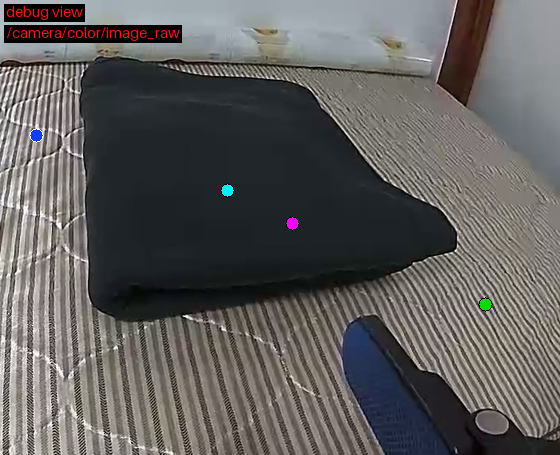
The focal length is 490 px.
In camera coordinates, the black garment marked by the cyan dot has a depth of 365mm.
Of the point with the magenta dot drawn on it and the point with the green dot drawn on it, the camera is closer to the point with the magenta dot drawn on it.
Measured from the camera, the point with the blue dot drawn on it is 482mm away.
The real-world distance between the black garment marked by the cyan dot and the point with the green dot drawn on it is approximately 257mm.
